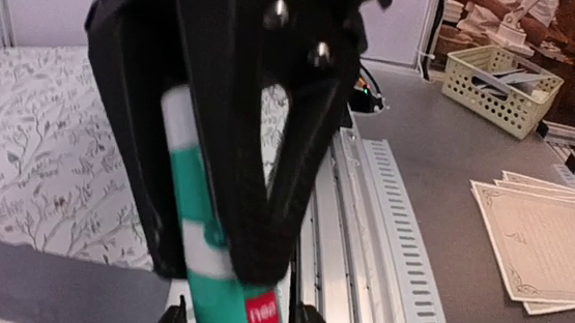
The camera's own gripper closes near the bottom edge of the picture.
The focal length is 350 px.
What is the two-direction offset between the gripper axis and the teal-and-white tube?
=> Left: 0.1 centimetres and up: 1.6 centimetres
